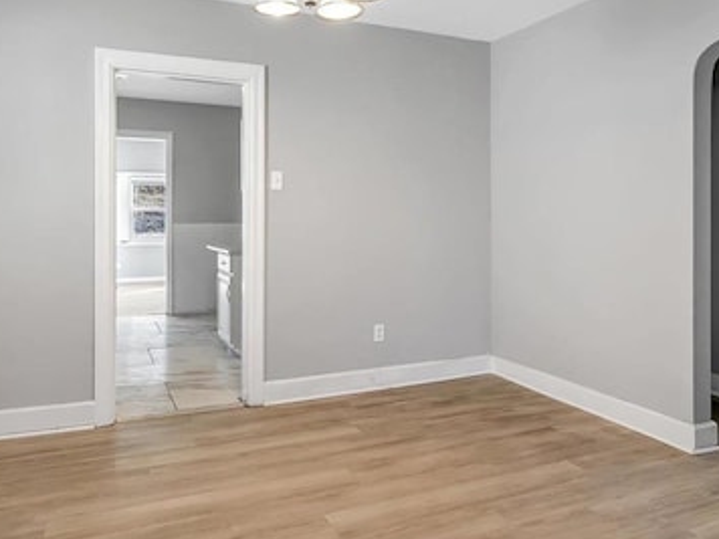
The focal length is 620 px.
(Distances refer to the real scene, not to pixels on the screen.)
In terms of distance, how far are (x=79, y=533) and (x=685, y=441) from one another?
115 inches

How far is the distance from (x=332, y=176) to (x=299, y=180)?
239 millimetres

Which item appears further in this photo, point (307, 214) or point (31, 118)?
point (307, 214)

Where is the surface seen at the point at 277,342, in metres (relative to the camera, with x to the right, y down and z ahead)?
(-0.54, 0.47, 4.12)

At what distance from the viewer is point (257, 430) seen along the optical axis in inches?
143

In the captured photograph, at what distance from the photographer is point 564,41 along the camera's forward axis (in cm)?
397

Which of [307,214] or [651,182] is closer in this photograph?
[651,182]

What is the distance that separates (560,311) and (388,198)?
1403mm

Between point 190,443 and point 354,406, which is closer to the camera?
point 190,443

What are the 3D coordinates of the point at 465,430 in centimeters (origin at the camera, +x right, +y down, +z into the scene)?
(60, 91, 361)

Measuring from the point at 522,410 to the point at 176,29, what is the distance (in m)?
3.21

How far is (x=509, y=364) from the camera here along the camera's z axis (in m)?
4.67

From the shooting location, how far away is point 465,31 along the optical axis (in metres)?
4.38

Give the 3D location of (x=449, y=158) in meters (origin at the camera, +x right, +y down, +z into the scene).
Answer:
(0.68, -0.85, 4.60)

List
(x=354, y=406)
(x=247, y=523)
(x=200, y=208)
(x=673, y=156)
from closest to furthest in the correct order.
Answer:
(x=247, y=523) < (x=673, y=156) < (x=354, y=406) < (x=200, y=208)

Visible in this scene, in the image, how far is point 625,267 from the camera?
3.66m

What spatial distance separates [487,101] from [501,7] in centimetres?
93

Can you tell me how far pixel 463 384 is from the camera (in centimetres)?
456

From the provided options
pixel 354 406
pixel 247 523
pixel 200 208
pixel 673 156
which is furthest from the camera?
pixel 200 208

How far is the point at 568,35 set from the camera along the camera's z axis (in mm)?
3930

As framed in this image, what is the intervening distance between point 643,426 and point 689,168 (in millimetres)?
1462

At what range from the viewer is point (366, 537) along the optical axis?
245cm

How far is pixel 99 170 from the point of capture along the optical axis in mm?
3536
